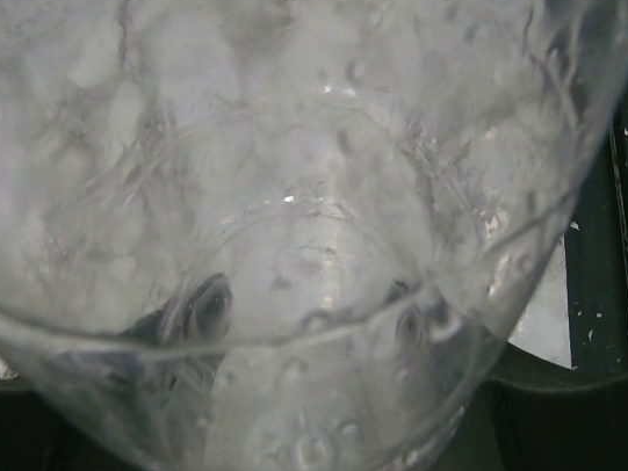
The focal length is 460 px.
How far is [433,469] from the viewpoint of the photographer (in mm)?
100

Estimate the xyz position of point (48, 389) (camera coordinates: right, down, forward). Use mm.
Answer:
(-37, 21, 64)

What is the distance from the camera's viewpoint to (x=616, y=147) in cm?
26.4

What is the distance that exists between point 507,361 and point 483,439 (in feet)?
0.059

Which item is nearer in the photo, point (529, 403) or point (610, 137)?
point (529, 403)

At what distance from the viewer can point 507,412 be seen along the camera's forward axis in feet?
0.185

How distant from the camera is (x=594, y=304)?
0.234m

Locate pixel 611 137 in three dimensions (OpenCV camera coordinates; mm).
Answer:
(182, -60, 269)

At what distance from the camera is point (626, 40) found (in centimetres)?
28.5

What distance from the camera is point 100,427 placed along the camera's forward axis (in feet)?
0.234

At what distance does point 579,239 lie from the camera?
24.7 cm

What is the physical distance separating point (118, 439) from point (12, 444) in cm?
2.3

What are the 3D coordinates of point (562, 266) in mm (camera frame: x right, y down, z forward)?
(134, 17, 240)

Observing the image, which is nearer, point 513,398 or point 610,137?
point 513,398

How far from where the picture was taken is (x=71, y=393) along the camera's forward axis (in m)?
0.066

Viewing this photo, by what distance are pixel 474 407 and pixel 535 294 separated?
0.191m

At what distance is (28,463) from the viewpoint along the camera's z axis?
5.9 cm
